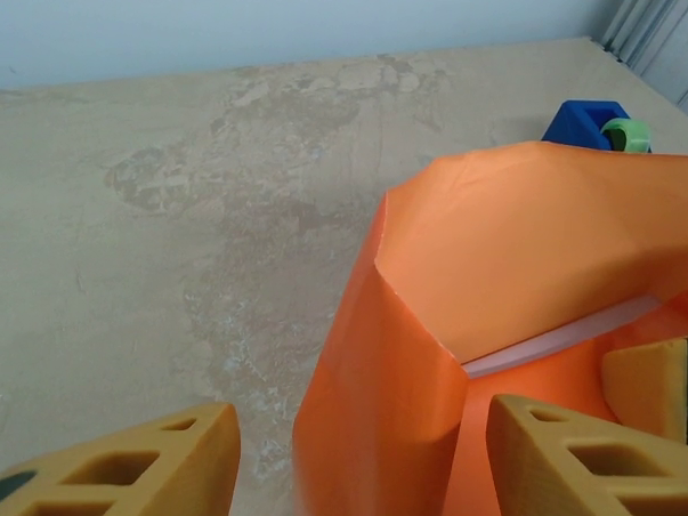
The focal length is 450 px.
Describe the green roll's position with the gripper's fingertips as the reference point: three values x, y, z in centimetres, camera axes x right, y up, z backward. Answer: (22.5, 13.4, -27.2)
